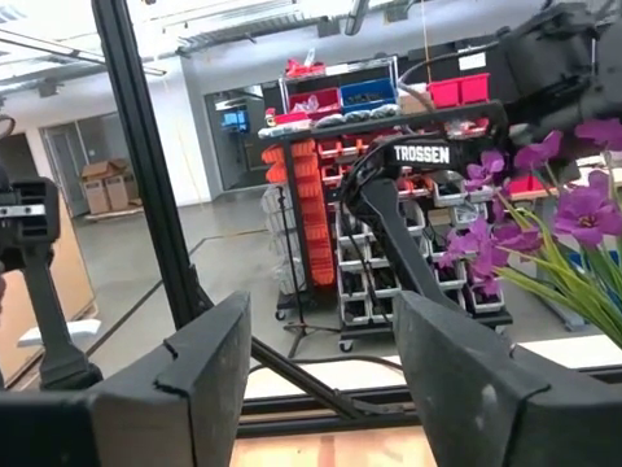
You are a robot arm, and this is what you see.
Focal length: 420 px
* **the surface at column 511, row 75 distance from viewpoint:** 40.3 cm
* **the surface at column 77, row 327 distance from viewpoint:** 126.0 cm
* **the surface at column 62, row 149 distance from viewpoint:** 476.1 cm
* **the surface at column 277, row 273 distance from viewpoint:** 279.5 cm
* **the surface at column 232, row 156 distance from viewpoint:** 509.1 cm
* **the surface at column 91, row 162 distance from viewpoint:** 484.4 cm
